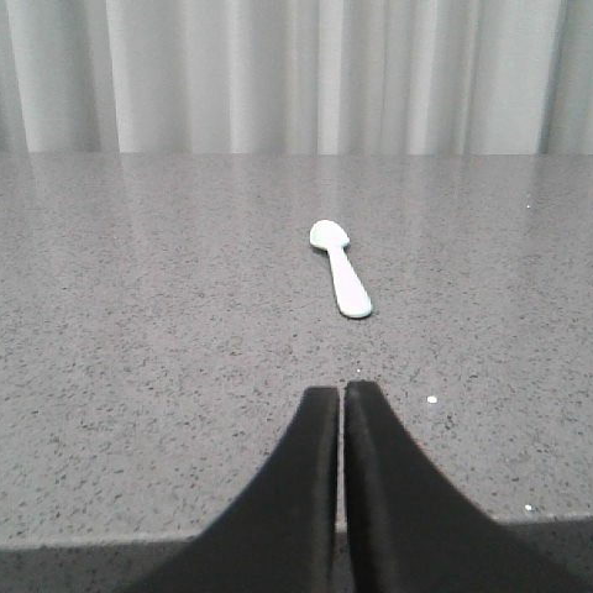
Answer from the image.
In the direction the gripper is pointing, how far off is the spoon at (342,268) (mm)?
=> 322
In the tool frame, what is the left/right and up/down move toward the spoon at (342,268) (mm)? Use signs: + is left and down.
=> [-9, 94]
